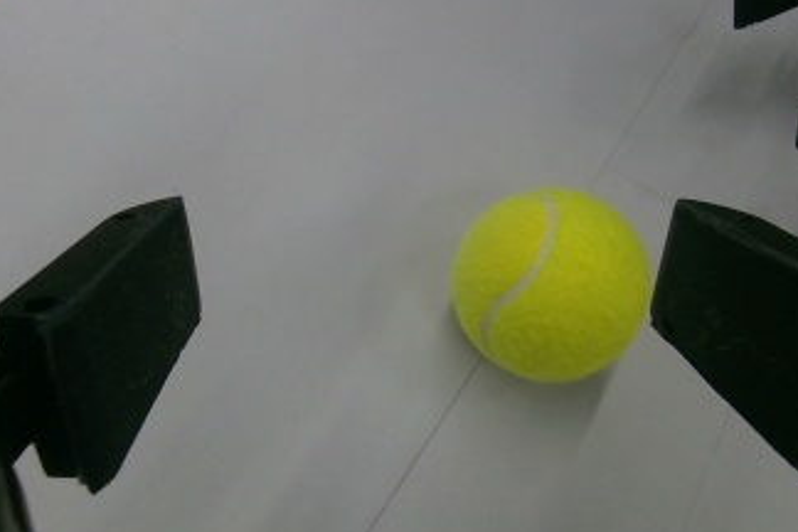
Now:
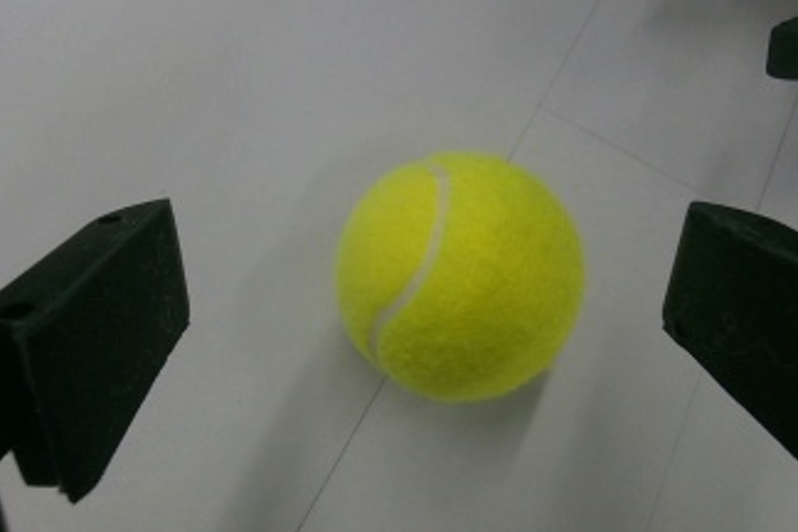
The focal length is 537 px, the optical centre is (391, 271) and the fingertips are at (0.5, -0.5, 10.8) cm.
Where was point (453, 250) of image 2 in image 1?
[559, 254]
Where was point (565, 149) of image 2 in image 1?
[626, 200]
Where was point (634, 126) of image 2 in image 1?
[685, 186]
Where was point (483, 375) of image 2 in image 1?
[573, 354]
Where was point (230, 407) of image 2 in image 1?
[347, 379]
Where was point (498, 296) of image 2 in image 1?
[591, 291]
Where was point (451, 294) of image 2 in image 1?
[557, 286]
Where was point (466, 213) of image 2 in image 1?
[570, 229]
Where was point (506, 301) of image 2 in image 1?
[597, 295]
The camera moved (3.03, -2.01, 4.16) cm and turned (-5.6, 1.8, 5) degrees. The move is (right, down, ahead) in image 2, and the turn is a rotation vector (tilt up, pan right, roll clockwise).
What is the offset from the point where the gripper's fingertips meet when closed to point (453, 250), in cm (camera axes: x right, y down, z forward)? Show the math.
In image 1: (559, 254)
Lens distortion: small
With the camera's turn undone = (559, 254) rotated by (5.6, -1.8, -5) degrees = (538, 188)
Shift in x = 538 − 453 = 85 px
Pixels from centre = 538 − 391 = 147 px
Depth = (focal length × move right − pixels from centre × move ahead) / shift = (537 × 3.03 − 147 × 4.16) / 85 = (1627.11 − 611.52) / 85 = 1015.59 / 85 = 11.9 cm
Right of the camera = (x − centre x) × depth / focal length = (453 − 391) × 11.9 / 537 = 1.4 cm
Down from the camera = (y − centre y) × depth / focal length = (250 − 271) × 11.9 / 537 = -0.5 cm
From the fingertips = (right, down, depth) − fingertips = (1.4, -0.5, 11.9) − (0.5, -0.5, 10.8) = (0.9, 0.0, 1.1) cm
If I closed now, would that point be between the fingertips? maybe
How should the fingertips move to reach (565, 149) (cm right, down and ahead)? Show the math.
In image 1: (626, 200)
Lens distortion: small
With the camera's turn undone = (626, 200) rotated by (5.6, -1.8, -5) degrees = (601, 127)
Shift in x = 601 − 565 = 36 px
Pixels from centre = 601 − 391 = 210 px
Depth = (focal length × move right − pixels from centre × move ahead) / shift = (537 × 3.03 − 210 × 4.16) / 36 = (1627.11 − 873.6) / 36 = 753.51 / 36 = 20.9 cm
Right of the camera = (x − centre x) × depth / focal length = (565 − 391) × 20.9 / 537 = 6.8 cm
Down from the camera = (y − centre y) × depth / focal length = (149 − 271) × 20.9 / 537 = -4.7 cm
From the fingertips = (right, down, depth) − fingertips = (6.8, -4.7, 20.9) − (0.5, -0.5, 10.8) = (6.3, -4.2, 10.1) cm
If I closed now, would that point be between the fingertips? no
